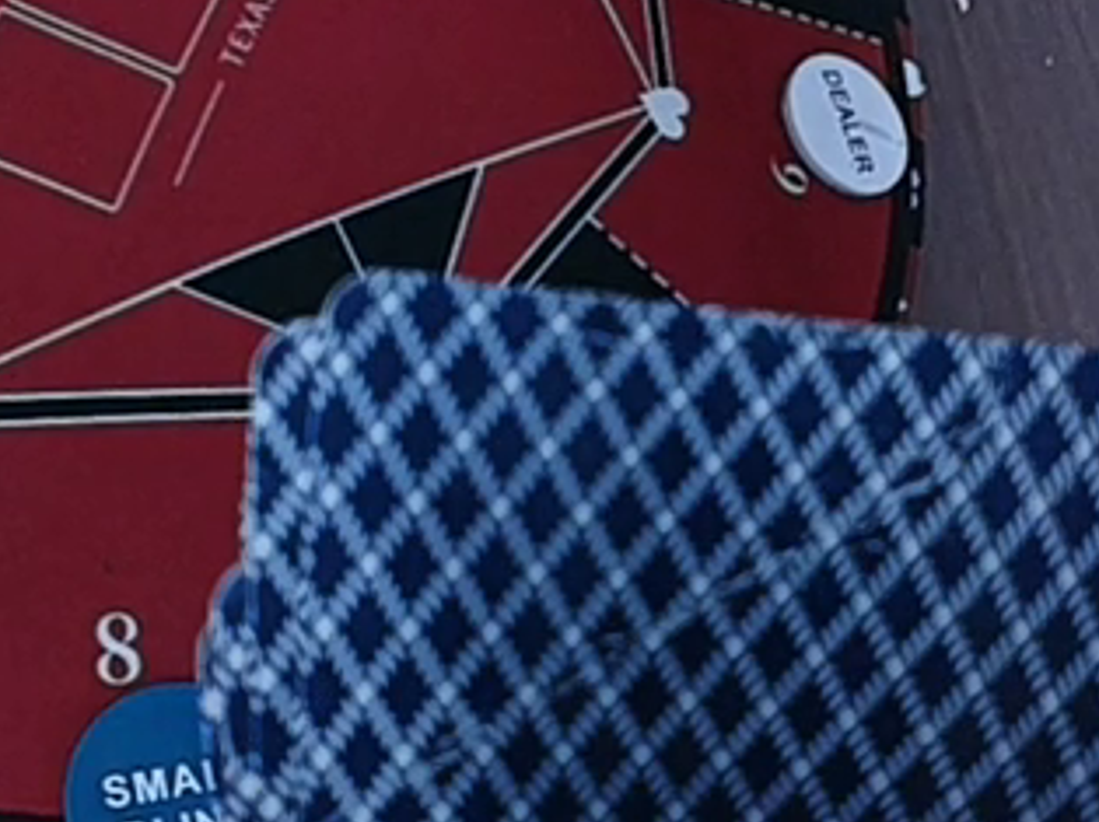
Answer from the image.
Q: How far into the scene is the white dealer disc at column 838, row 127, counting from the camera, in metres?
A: 0.352 m.
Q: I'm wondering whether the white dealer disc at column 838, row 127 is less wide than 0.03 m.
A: No.
